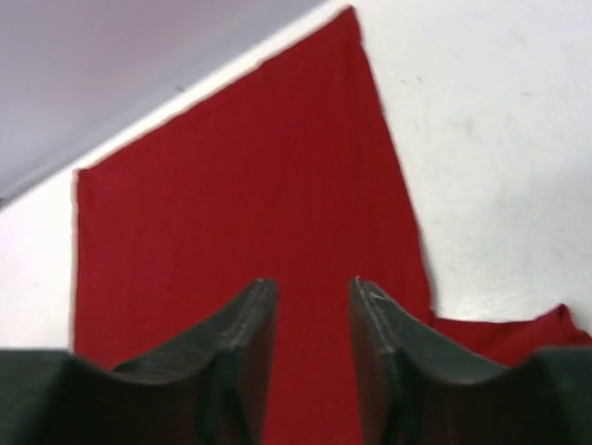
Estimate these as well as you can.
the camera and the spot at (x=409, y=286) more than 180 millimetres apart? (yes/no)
yes

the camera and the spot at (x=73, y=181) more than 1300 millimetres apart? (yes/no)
no

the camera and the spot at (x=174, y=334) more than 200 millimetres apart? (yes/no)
no

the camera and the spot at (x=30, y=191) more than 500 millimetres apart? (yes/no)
yes

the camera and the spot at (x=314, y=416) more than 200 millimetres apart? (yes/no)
yes

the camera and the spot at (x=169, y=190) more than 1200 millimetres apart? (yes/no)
no

